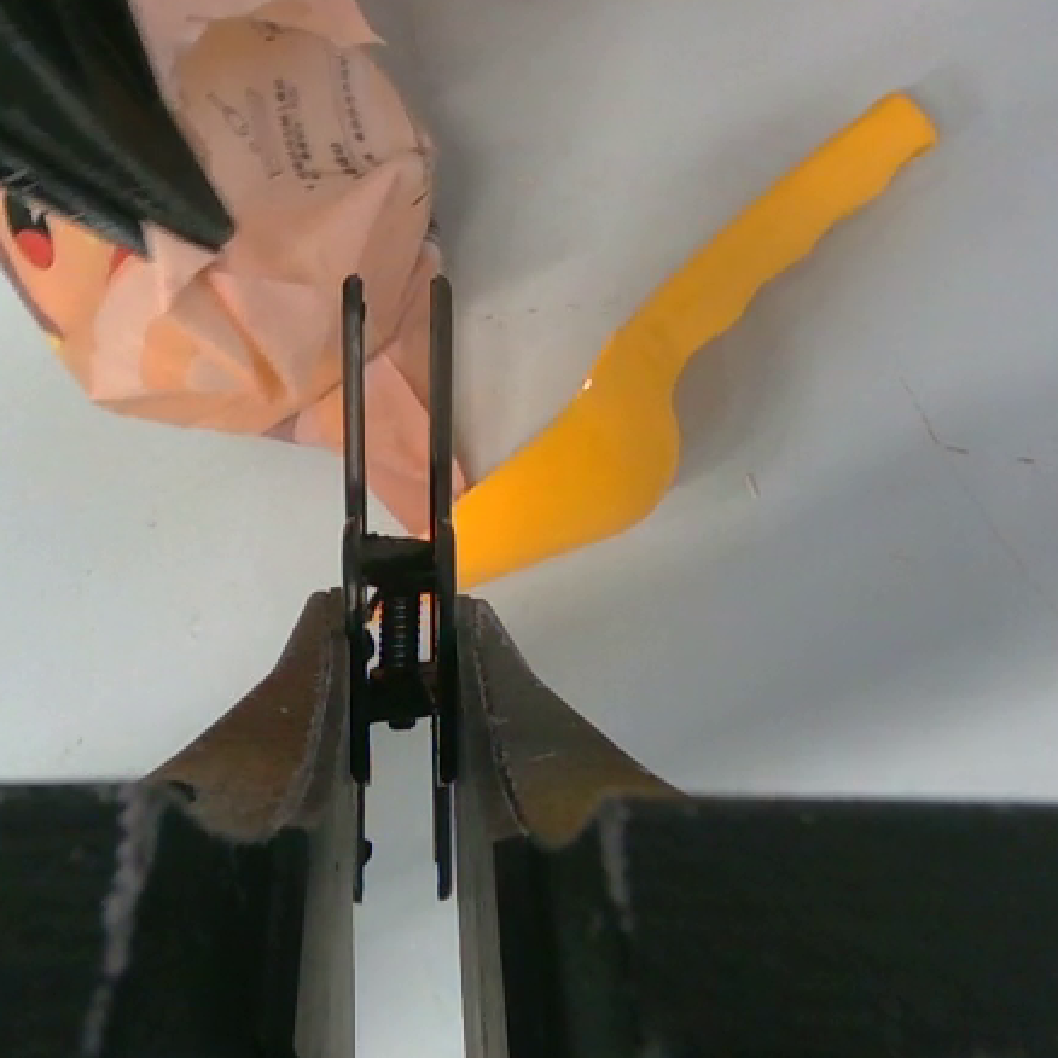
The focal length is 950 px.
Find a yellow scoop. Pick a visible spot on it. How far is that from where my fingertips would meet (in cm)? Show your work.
Where the fingertips would meet: pixel (411, 618), depth ≈ 14.9 cm
Yellow scoop: pixel (593, 474), depth ≈ 27.1 cm
Forward = object depth - fingertip depth = 27.1 - 14.9 = 12.2 cm
Right of the fingertips ≈ 5.1 cm
Down from the fingertips ≈ -2.7 cm
Total distance = sqrt(forward^2 + right^2 + down^2) = sqrt(12.2^2 + 5.1^2 + (-2.7)^2) = 13.5 cm
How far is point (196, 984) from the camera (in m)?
0.047
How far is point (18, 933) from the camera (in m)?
0.032
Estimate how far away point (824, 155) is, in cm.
28.5
